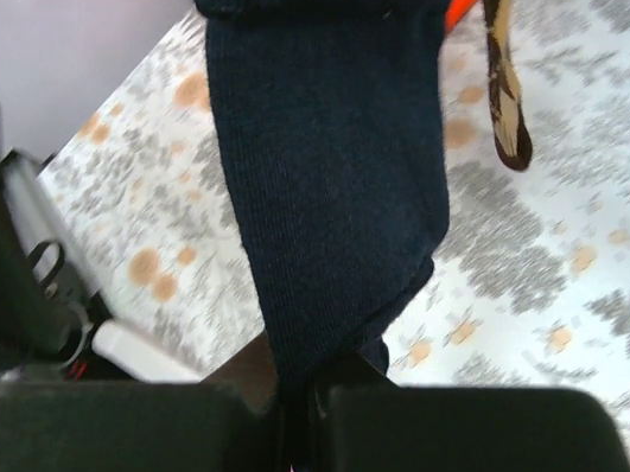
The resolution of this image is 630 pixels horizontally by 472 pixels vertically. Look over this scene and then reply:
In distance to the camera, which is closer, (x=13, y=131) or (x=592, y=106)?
(x=592, y=106)

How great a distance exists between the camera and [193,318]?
0.437m

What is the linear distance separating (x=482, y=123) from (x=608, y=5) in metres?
0.138

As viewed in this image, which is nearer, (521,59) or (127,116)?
(521,59)

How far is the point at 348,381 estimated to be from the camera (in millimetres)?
82

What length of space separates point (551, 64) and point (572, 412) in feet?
1.386

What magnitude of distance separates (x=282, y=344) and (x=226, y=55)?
0.169 ft

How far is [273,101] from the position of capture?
8.4 centimetres

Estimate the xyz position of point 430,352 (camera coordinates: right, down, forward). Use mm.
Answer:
(84, 86, 342)

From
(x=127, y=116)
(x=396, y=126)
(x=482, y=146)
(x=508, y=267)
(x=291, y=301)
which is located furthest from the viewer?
(x=127, y=116)

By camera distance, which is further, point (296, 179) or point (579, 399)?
point (296, 179)

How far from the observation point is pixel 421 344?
13.66 inches

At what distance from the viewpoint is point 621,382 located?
29.1 centimetres

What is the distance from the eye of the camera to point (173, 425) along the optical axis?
1.26 inches

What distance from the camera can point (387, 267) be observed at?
0.100m

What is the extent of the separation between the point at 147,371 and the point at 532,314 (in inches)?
12.58

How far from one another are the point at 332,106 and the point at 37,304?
0.587 feet

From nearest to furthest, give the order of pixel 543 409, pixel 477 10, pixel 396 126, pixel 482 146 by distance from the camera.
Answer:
pixel 543 409 → pixel 396 126 → pixel 482 146 → pixel 477 10

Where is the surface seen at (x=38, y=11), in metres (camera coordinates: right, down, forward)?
(-0.336, -0.273, 0.558)

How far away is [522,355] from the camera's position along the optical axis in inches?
12.51

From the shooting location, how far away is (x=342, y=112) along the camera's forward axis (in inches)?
3.74

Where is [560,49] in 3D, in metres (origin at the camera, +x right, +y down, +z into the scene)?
(0.202, -0.154, 0.387)

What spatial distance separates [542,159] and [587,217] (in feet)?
0.186
